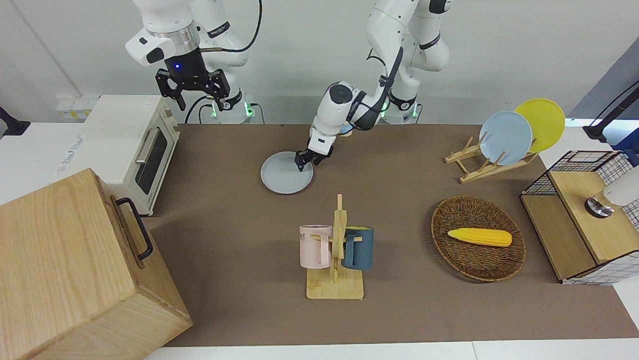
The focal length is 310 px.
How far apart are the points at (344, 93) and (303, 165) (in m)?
0.313
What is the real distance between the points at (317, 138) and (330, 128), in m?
0.052
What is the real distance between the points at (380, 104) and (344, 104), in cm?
13.2
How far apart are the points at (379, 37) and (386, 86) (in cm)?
13.4
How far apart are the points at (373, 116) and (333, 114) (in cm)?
13.4
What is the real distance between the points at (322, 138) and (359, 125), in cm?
12.6
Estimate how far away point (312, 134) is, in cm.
94.0
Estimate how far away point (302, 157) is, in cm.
102.1
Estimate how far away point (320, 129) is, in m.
0.927
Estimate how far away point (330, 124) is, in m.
0.896
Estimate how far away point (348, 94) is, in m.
0.863
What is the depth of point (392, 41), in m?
0.846
